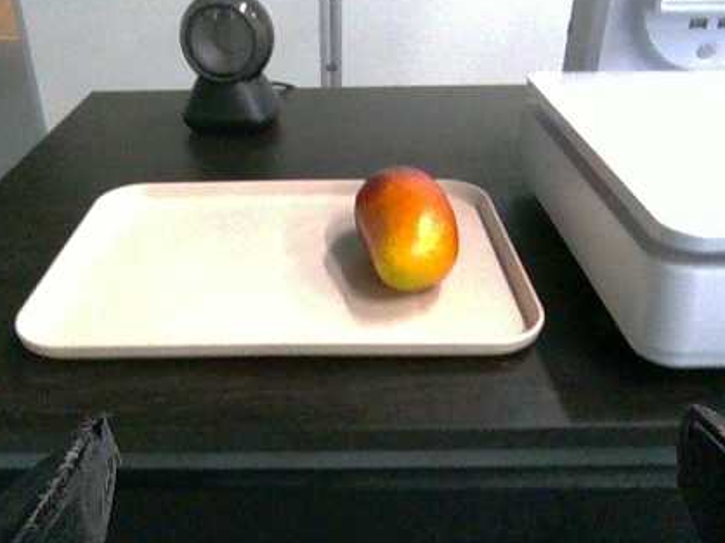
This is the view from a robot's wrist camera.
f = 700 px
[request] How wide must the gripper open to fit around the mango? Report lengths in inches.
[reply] ~2.3 in
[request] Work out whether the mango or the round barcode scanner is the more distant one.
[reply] The round barcode scanner
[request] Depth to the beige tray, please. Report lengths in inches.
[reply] ~18.9 in
